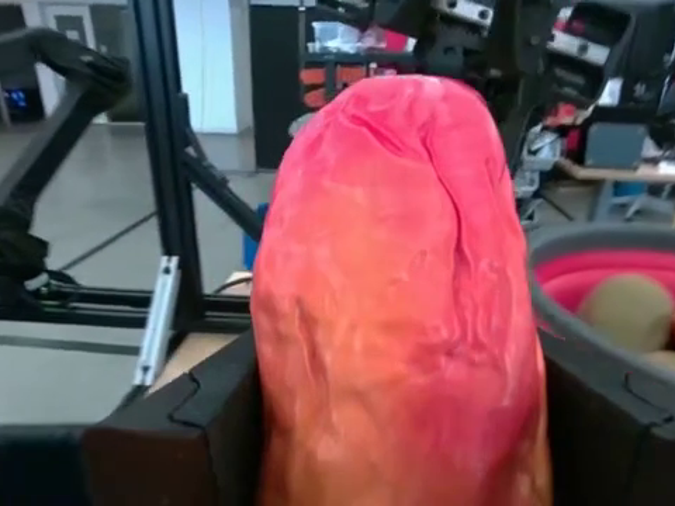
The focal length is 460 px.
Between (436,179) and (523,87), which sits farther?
(523,87)

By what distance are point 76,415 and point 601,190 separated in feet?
8.064

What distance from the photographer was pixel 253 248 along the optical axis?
2264mm

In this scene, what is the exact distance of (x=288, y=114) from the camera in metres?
4.430

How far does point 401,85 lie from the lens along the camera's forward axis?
0.296ft

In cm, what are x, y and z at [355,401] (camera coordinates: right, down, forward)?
(0.3, 2.3, 7.1)

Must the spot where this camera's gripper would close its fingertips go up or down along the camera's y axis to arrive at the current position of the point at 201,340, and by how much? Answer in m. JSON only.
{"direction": "down", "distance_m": 0.092}

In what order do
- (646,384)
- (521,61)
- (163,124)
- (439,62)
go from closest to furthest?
1. (646,384)
2. (521,61)
3. (439,62)
4. (163,124)

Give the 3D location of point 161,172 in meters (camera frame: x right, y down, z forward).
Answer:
(-0.197, -0.090, 0.508)

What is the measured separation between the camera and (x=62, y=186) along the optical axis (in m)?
4.353

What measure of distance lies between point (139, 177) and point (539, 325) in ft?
16.410

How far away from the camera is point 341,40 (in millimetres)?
2399

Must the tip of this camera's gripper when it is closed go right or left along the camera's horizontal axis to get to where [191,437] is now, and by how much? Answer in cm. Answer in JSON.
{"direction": "left", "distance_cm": 3.1}

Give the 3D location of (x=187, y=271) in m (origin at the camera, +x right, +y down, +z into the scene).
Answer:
(-0.184, 0.024, 0.560)

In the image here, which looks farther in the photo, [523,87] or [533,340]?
[523,87]

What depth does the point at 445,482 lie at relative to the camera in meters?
0.070

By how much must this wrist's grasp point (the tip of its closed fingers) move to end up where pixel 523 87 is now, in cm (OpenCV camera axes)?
(10.0, -11.8, 16.0)

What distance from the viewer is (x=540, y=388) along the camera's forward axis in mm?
78

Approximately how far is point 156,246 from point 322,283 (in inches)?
126.13

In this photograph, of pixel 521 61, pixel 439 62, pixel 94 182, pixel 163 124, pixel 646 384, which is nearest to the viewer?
pixel 646 384

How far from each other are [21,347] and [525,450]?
2.358 m

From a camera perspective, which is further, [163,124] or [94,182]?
[94,182]

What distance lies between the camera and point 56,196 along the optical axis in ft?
13.358

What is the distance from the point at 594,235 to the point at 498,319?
25.4 centimetres

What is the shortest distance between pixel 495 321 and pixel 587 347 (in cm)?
12.5

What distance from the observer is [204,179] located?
511 millimetres

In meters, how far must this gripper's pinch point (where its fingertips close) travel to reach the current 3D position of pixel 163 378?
0.464
